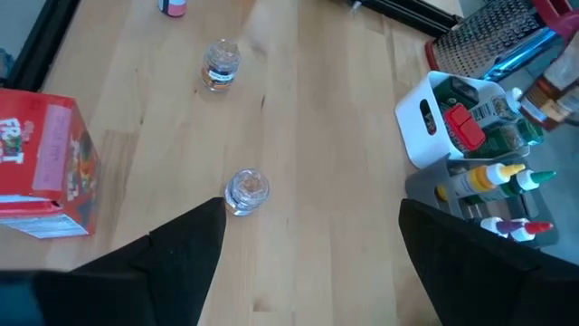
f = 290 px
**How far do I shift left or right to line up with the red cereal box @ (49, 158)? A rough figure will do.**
Maybe 150 millimeters left.

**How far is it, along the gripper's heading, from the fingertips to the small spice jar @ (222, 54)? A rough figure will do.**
Around 253 millimeters forward.

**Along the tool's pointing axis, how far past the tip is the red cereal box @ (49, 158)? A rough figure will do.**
About 64 millimeters.

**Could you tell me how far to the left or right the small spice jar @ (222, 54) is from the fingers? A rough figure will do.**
That's 85 millimeters left.

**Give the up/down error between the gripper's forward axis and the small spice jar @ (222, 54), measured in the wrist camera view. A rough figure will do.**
You need 52 millimeters up.

